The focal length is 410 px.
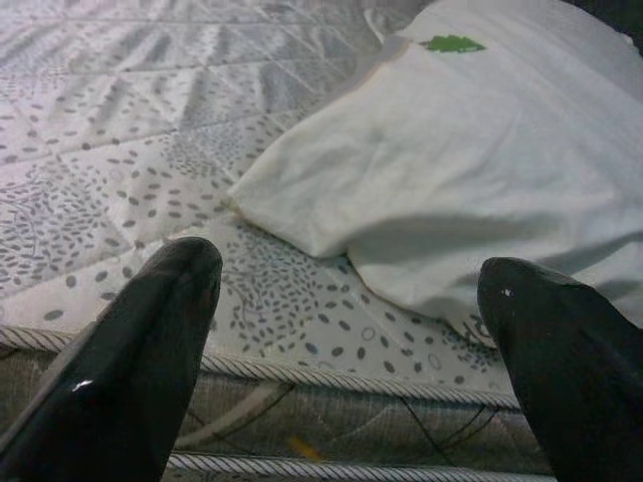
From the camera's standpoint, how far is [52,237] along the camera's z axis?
0.239 m

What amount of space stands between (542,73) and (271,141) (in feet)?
0.733

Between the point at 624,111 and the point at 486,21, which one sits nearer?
the point at 624,111

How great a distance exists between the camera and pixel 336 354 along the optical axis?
0.817ft

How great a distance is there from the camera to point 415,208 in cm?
25.4

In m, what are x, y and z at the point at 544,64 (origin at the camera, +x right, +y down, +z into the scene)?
(0.154, -0.127, 0.292)

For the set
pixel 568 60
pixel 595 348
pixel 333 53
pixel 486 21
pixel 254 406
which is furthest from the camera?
pixel 333 53

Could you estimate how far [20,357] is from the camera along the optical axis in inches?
7.75

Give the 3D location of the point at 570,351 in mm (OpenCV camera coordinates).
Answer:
(40, 18, 68)

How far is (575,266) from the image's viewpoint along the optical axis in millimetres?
231

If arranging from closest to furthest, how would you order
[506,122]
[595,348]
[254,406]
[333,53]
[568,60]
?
1. [595,348]
2. [254,406]
3. [506,122]
4. [568,60]
5. [333,53]

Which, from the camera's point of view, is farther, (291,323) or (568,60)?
(568,60)

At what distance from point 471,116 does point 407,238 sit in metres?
0.087

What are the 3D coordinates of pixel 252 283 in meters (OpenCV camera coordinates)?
(-0.048, 0.027, 0.263)

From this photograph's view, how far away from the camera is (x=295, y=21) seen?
62.9 cm

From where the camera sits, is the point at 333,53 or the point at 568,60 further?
the point at 333,53

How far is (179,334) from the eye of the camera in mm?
74

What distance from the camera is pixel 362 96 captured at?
29.0 cm

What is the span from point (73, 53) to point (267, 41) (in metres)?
0.242

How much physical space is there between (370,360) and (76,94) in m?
0.314

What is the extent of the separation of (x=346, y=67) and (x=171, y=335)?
56.6 centimetres

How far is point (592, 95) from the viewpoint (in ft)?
0.908

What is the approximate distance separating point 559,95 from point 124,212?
0.297 metres
